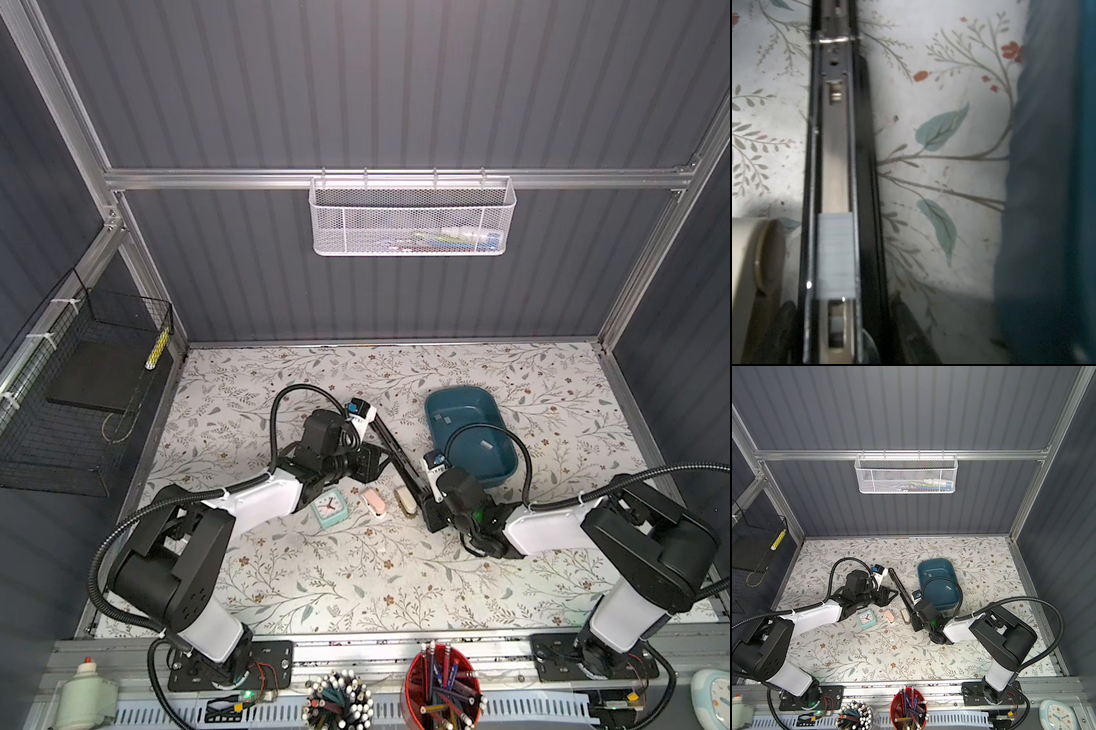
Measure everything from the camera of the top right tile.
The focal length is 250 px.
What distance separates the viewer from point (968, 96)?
139mm

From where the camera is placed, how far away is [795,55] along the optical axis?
133mm

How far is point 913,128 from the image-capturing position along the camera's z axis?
129 millimetres

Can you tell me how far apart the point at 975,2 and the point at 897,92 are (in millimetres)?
74

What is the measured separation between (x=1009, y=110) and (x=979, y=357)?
0.334 ft

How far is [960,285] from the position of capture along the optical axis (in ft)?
0.36

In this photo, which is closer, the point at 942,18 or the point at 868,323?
the point at 868,323

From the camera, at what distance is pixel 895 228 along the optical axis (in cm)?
11.3

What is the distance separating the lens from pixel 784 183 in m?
0.11

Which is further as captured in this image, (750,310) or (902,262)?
(902,262)

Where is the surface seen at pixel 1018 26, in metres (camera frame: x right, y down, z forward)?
(0.055, -0.081, 0.157)

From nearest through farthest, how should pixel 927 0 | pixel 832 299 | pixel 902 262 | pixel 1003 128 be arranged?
pixel 832 299
pixel 902 262
pixel 1003 128
pixel 927 0

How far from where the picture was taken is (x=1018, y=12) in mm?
161

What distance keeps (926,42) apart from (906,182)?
0.08m

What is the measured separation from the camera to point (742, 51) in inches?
5.11

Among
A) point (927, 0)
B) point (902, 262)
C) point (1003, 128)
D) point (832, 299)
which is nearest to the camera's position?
point (832, 299)

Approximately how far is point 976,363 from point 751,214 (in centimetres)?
10.8

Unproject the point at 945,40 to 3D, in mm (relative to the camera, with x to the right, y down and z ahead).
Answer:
(16, -75, 149)

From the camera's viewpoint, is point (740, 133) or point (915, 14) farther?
point (915, 14)

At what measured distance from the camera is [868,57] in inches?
5.48

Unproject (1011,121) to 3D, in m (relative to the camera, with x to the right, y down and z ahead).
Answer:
(0.044, -0.028, 0.137)

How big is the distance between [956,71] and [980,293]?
102 millimetres
